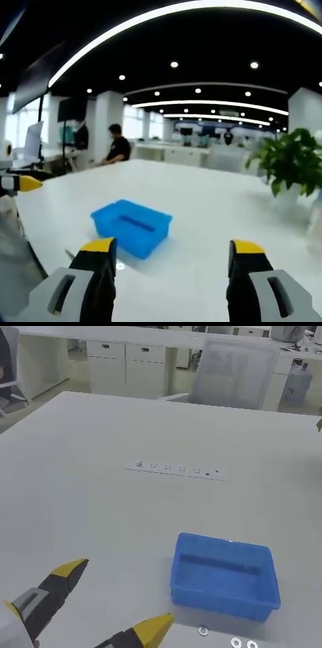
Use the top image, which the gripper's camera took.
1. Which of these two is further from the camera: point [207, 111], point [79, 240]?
Point [207, 111].
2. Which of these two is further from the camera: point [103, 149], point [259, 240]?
Point [103, 149].
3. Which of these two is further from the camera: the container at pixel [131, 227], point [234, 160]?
Point [234, 160].
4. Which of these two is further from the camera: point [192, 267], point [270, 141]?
Point [270, 141].
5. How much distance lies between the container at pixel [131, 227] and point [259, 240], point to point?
34.7 cm.
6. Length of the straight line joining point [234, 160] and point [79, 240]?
160.0 cm.
